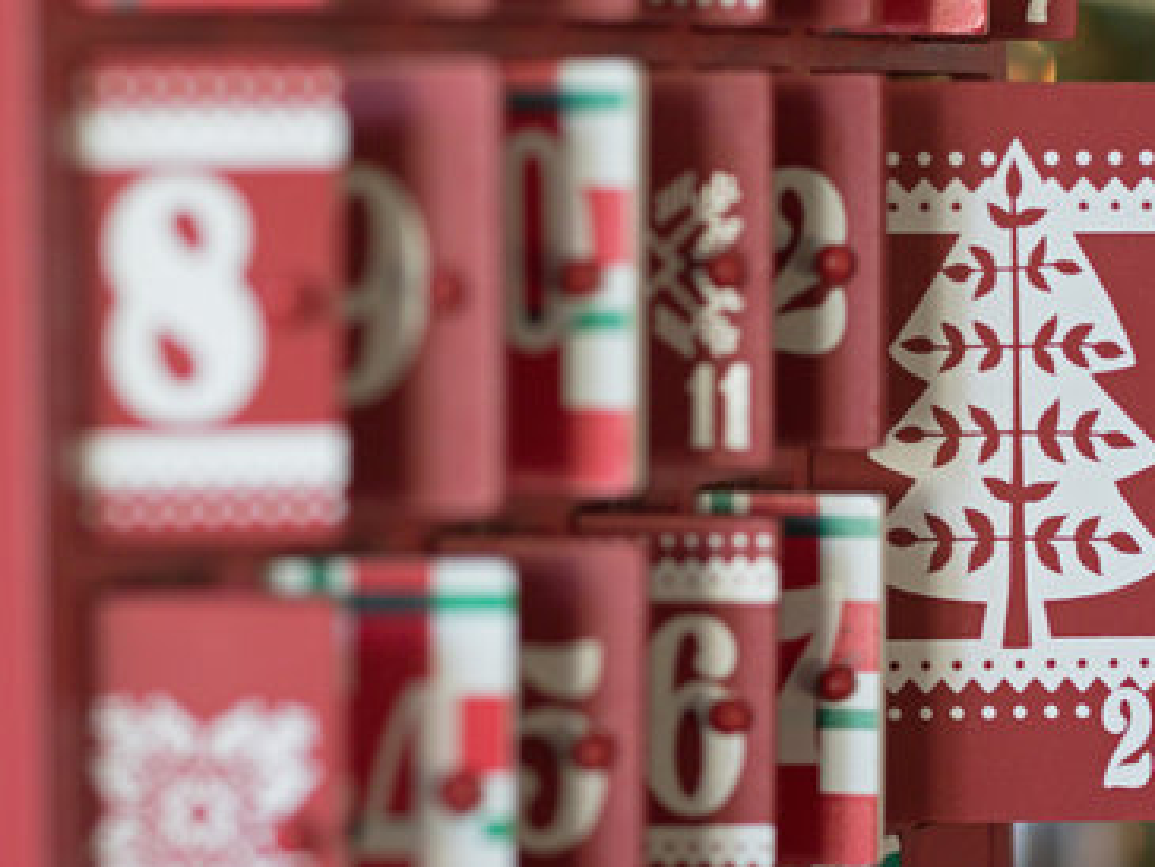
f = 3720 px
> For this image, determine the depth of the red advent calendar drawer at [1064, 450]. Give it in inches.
approximately 25.2 inches
